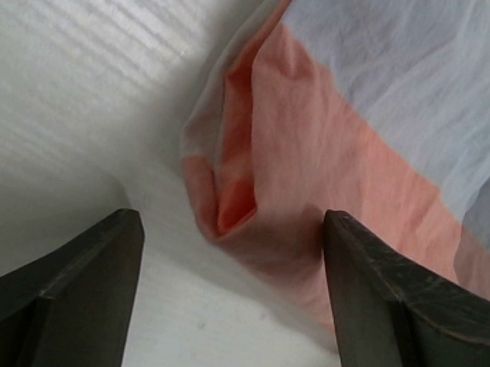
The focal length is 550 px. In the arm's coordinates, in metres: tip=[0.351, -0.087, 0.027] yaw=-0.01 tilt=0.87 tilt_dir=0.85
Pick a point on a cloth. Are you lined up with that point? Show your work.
Cloth: at (466, 77)
Where the gripper would land if it went straight down: (228, 220)
Gap right in the picture ≈ 0.117 m
Gap up in the picture ≈ 0.030 m
Picture right, in the arm's axes = (cos(yaw), sin(yaw)) = (cos(-0.01), sin(-0.01)) = (1.000, -0.010)
Picture up, in the arm's axes = (-sin(yaw), cos(yaw)) = (0.010, 1.000)
Move = gap right × picture right + gap up × picture up = 0.117 × (1.000, -0.010) + 0.030 × (0.010, 1.000) = (0.117, 0.029) m
Target = tip + move = (0.351, -0.087) + (0.117, 0.029) = (0.468, -0.058) m
Distance to move = √(0.117² + 0.029²) = 0.121 m
Lined up (within 0.02 m)? 0.121 ≥ 0.02, so no
